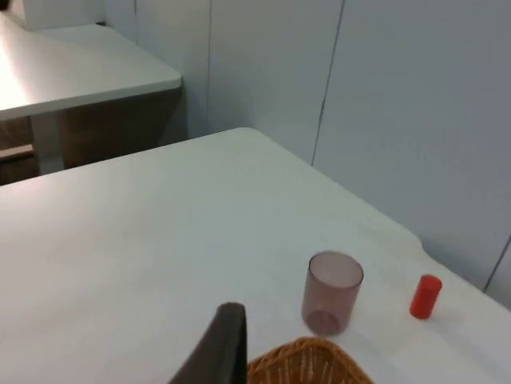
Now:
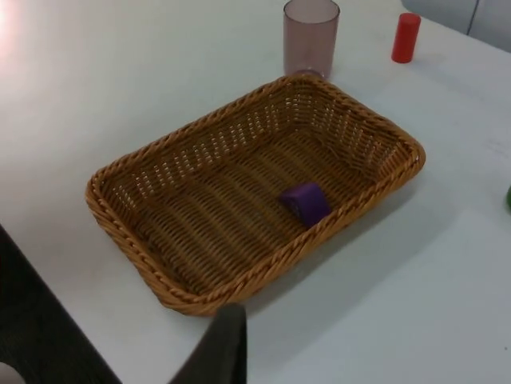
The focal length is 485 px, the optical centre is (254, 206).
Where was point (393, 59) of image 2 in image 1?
[411, 313]
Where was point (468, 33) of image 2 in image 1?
[485, 289]
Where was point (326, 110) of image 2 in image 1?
[341, 382]
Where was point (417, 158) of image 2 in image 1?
out of view
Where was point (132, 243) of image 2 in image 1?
out of view
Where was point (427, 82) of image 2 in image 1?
[445, 347]
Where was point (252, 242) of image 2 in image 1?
out of view
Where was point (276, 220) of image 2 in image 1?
out of view
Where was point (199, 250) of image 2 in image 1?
out of view
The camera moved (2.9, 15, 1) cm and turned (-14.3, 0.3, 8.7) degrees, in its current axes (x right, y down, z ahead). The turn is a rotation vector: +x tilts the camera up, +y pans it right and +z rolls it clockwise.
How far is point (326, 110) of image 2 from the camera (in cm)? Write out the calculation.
Match in image 1: (341, 382)
Lens distortion: small
Without the rotation = (341, 382) rotated by (14.3, -0.3, -8.7) degrees = (349, 240)
Parallax in y = 240 − 110 = 130 px
Pixels from centre = 240 − 206 = 34 px
Depth = (focal length × move down − pixels from centre × move ahead) / parallax = (485 × 15 − 34 × 1) / 130 = (7275 − 34) / 130 = 7241 / 130 = 55.7 cm
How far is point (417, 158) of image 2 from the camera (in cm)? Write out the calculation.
Match in image 1: out of view, so can't triangulate
Depth ≈ 47.0 cm
